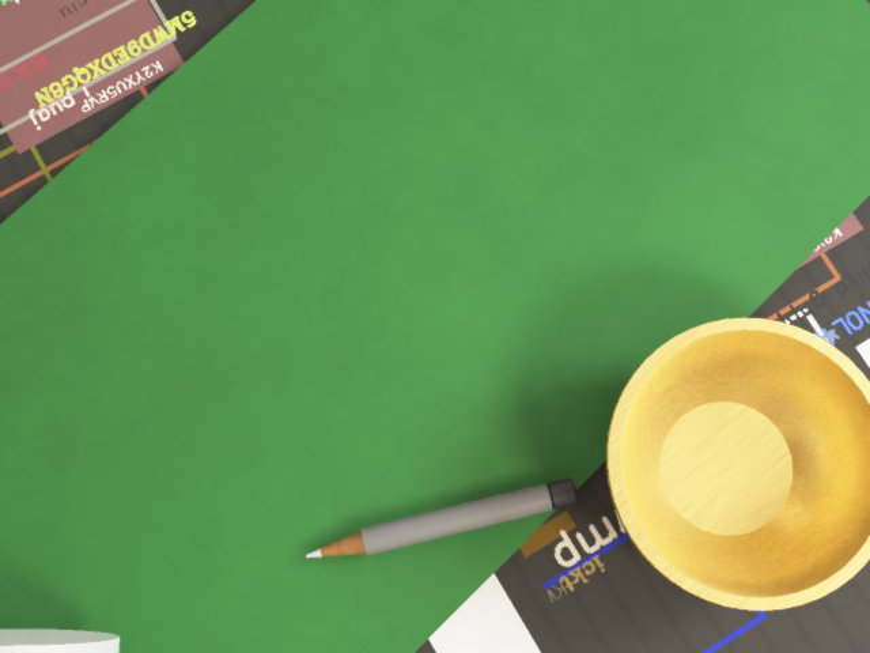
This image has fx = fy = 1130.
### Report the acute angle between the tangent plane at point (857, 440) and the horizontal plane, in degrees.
68

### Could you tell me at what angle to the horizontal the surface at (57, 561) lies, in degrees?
0

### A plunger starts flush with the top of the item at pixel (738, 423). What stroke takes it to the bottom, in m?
0.033

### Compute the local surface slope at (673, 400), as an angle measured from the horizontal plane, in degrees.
42

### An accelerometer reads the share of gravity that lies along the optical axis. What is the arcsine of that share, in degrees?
79

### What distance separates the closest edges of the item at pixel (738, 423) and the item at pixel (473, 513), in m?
0.016

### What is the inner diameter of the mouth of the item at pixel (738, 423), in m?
0.083

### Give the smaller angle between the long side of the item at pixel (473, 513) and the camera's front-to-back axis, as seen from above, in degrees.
76

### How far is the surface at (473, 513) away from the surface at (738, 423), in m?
0.097

